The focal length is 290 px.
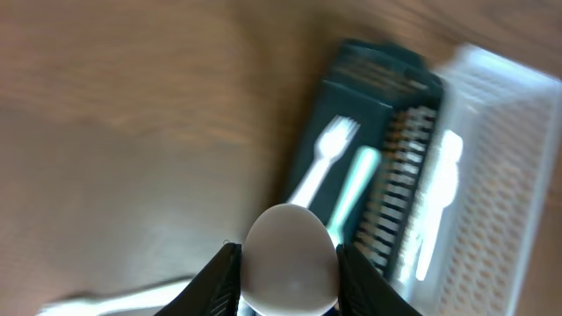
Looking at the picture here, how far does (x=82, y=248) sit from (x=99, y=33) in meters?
0.226

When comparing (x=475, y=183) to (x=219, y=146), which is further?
(x=475, y=183)

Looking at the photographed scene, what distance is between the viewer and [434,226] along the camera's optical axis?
37.1cm

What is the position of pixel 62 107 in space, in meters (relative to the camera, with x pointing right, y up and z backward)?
(-0.226, 0.053, -0.289)

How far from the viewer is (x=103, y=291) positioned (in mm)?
300

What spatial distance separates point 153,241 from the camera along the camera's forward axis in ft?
1.013

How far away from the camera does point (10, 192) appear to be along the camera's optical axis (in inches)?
11.09

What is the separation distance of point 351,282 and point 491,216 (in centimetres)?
35.2

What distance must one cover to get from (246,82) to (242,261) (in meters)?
0.263

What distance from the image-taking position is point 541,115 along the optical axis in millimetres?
305

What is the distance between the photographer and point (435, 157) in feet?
0.918

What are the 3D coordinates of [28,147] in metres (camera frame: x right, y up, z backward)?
(-0.256, 0.011, -0.284)

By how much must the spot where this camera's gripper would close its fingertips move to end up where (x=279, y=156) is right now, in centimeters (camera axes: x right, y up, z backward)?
(-0.3, 3.6, -23.9)

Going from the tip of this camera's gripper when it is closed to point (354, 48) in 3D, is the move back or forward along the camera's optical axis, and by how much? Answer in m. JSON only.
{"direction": "forward", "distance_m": 0.166}

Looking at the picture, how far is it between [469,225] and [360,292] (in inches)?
14.50

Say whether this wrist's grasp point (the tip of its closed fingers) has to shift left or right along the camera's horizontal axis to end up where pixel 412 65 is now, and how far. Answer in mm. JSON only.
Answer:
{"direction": "right", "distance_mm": 123}

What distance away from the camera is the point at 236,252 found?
0.294ft

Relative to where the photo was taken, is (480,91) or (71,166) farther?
(480,91)

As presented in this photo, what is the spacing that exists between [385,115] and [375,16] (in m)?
0.124

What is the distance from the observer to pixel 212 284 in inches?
2.69

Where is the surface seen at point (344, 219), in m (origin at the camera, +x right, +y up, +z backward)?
(0.075, -0.075, -0.350)

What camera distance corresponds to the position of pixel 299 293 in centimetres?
8.1

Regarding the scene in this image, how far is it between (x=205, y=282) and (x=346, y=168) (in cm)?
29.6

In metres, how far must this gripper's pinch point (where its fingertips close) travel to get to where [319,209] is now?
0.254

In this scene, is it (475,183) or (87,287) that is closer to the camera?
(87,287)
